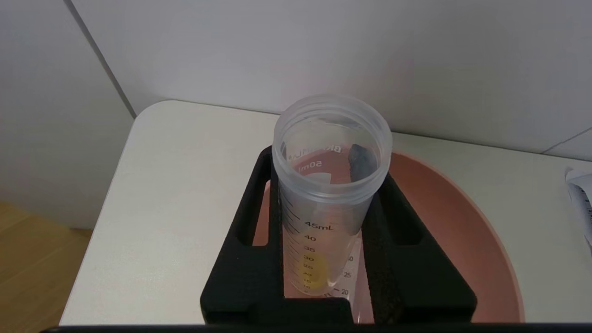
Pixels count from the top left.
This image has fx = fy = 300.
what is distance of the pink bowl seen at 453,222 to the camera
17.9 centimetres
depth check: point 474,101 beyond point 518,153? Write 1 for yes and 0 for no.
0
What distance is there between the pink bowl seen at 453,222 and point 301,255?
11.1 centimetres
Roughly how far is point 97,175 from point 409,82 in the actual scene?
44.2 centimetres
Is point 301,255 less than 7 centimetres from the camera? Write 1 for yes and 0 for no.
0
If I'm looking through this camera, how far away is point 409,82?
21.9 centimetres
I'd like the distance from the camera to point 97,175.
44.0 centimetres
